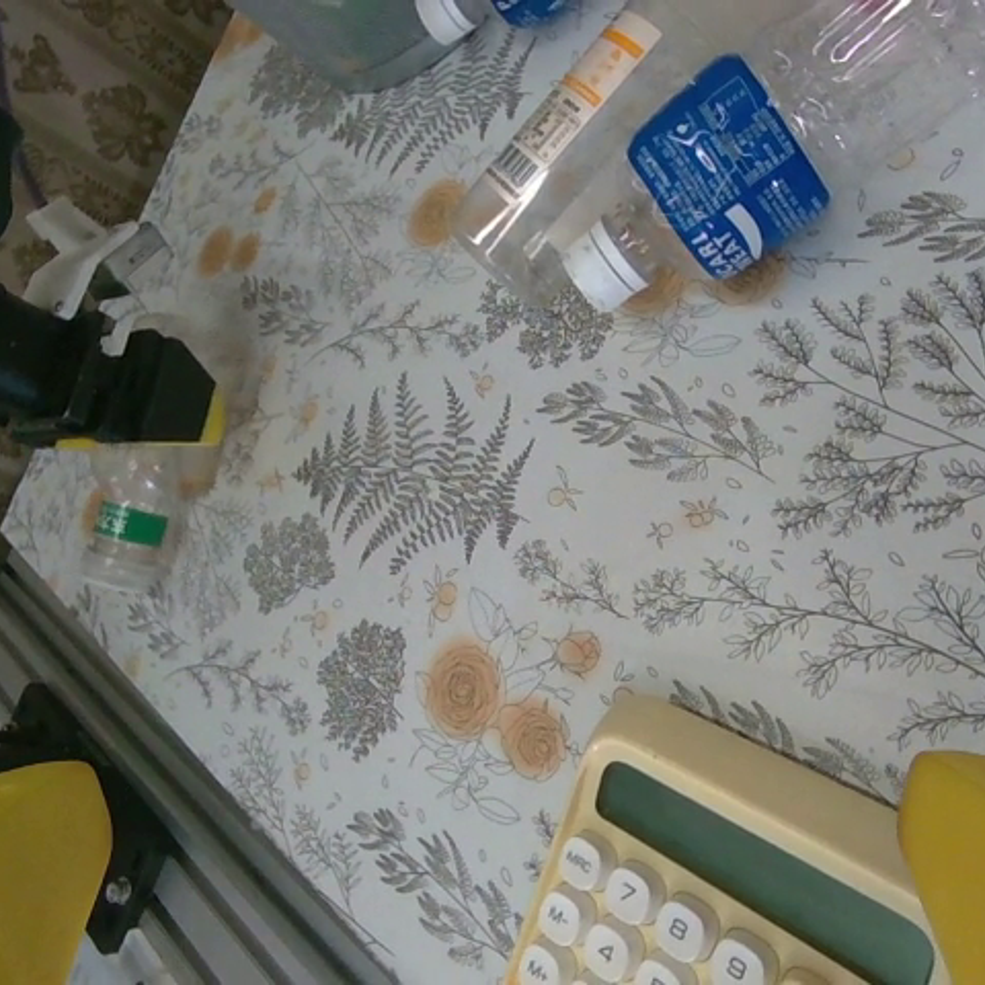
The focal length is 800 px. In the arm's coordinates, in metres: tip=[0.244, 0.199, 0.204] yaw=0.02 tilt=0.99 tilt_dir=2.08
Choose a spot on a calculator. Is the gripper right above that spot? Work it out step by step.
Calculator: at (715, 862)
Going straight down, the gripper lands at: (861, 802)
Offset right in the picture ≈ -0.043 m
Offset up in the picture ≈ -0.016 m
Picture right, in the arm's axes = (cos(yaw), sin(yaw)) = (cos(0.02), sin(0.02)) = (1.000, 0.020)
Picture up, in the arm's axes = (-sin(yaw), cos(yaw)) = (-0.020, 1.000)
Move = offset right * picture right + offset up * picture up = -0.043 * (1.000, 0.020) + (-0.016) * (-0.020, 1.000) = (-0.043, -0.017) m
Goal = tip + move = (0.244, 0.199) + (-0.043, -0.017) = (0.201, 0.182) m
Length of the move = sqrt((-0.043)^2 + (-0.017)^2) = 0.046 m
Lined up (within 0.02 m)? 0.046 >= 0.02, so no
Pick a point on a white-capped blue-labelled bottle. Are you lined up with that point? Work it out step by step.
White-capped blue-labelled bottle: at (786, 122)
Going straight down, the gripper lands at: (861, 802)
Offset right in the picture ≈ 0.025 m (measured parallel to the ground, though from here the point appears left of the landing spot)
Offset up in the picture ≈ 0.205 m
Picture right, in the arm's axes = (cos(yaw), sin(yaw)) = (cos(0.02), sin(0.02)) = (1.000, 0.020)
Picture up, in the arm's axes = (-sin(yaw), cos(yaw)) = (-0.020, 1.000)
Move = offset right * picture right + offset up * picture up = 0.025 * (1.000, 0.020) + 0.205 * (-0.020, 1.000) = (0.021, 0.205) m
Goal = tip + move = (0.244, 0.199) + (0.021, 0.205) = (0.265, 0.404) m
Length of the move = sqrt(0.021^2 + 0.205^2) = 0.206 m
Lined up (within 0.02 m)? 0.206 >= 0.02, so no
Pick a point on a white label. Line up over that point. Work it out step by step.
White label: at (518, 169)
Going straight down, the gripper lands at: (861, 802)
Offset right in the picture ≈ -0.075 m
Offset up in the picture ≈ 0.238 m
Picture right, in the arm's axes = (cos(yaw), sin(yaw)) = (cos(0.02), sin(0.02)) = (1.000, 0.020)
Picture up, in the arm's axes = (-sin(yaw), cos(yaw)) = (-0.020, 1.000)
Move = offset right * picture right + offset up * picture up = -0.075 * (1.000, 0.020) + 0.238 * (-0.020, 1.000) = (-0.080, 0.236) m
Goal = tip + move = (0.244, 0.199) + (-0.080, 0.236) = (0.164, 0.435) m
Length of the move = sqrt((-0.080)^2 + 0.236^2) = 0.249 m
Lined up before the move (within 0.02 m)? 0.249 >= 0.02, so no
